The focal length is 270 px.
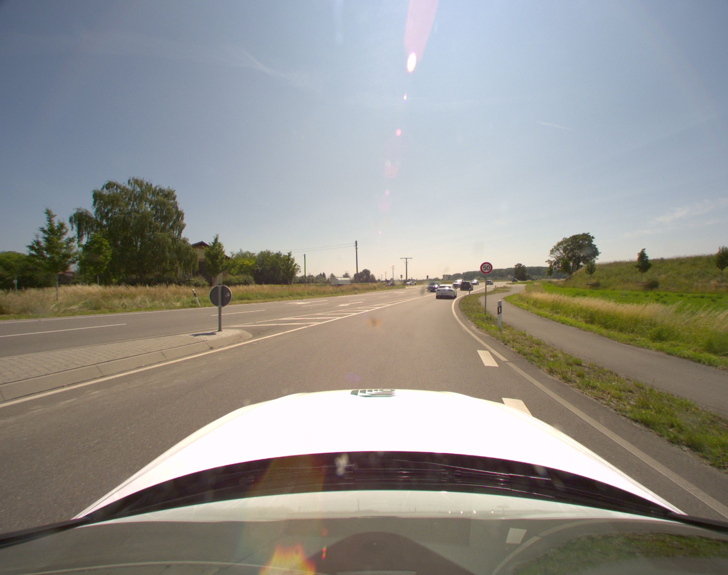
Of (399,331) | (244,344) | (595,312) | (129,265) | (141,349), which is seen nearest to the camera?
(141,349)

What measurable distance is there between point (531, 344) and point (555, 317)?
8212 mm

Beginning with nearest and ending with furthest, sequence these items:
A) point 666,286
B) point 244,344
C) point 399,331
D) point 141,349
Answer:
point 141,349 → point 244,344 → point 399,331 → point 666,286

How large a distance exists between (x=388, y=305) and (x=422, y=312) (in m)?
4.63

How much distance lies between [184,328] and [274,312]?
5.14 meters

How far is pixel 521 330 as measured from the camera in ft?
32.5

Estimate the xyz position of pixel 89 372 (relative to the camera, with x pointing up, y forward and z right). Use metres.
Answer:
(-1.37, 4.34, -4.46)

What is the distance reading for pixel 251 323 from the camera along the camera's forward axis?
10060mm

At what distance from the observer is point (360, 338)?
7.84 m

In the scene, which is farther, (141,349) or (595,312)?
(595,312)

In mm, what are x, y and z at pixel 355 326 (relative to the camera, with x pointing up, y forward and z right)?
(-1444, 9696, -498)

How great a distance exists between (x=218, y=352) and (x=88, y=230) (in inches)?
1759

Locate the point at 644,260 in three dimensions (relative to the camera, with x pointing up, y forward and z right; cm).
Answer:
(419, 4533, 4576)

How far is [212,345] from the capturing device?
6466mm

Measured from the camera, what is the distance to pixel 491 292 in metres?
43.0

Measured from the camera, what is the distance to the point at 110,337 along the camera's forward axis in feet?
24.3

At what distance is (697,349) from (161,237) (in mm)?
46944

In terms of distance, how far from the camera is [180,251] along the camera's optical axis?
3897 centimetres

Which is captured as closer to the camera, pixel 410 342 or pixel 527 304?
pixel 410 342

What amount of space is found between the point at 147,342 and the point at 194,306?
38.4 ft

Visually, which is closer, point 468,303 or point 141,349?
point 141,349

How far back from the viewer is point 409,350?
6.42 meters

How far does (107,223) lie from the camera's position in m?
34.1
